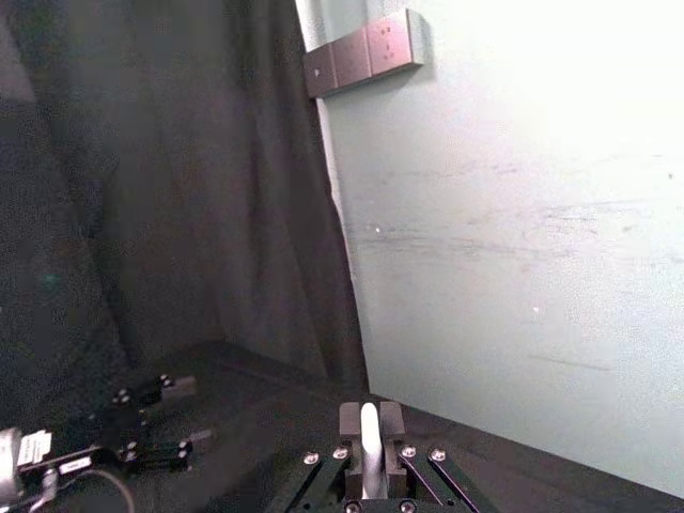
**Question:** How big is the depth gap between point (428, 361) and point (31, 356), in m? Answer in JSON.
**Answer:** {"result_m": 0.194}

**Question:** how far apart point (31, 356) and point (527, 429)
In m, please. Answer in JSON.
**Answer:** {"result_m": 0.886}

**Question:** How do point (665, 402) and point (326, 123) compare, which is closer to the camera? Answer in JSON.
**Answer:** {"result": "point (665, 402)"}

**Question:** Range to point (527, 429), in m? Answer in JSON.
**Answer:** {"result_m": 0.780}

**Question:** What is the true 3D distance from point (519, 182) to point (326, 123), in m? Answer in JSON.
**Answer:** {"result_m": 0.433}

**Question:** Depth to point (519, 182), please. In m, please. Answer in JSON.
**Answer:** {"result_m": 0.677}

